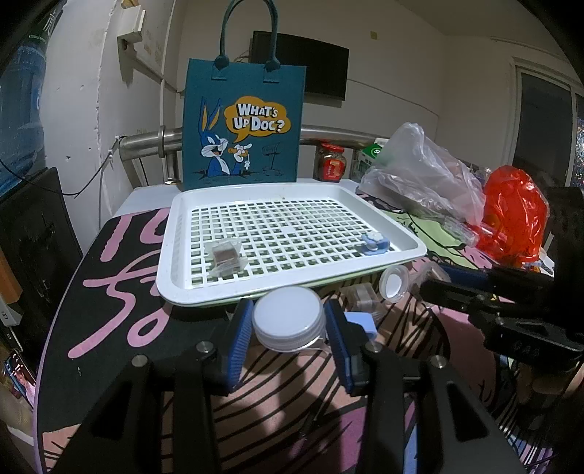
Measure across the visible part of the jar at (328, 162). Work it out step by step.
Real size ≈ 8.6 cm
Endpoints: (314, 161), (346, 164)
Size in pixels = √((346 - 314)² + (164 - 161)²) = 32 px
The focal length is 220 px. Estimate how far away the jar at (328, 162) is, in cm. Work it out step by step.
Depth = focal length × real size / size in pixels = 220 × 8.6 / 32 = 59.1 cm
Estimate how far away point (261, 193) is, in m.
0.387
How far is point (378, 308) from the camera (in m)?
0.203
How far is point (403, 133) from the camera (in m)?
0.401
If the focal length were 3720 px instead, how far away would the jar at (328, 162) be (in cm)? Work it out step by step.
Depth = focal length × real size / size in pixels = 3720 × 8.6 / 32 = 999.8 cm
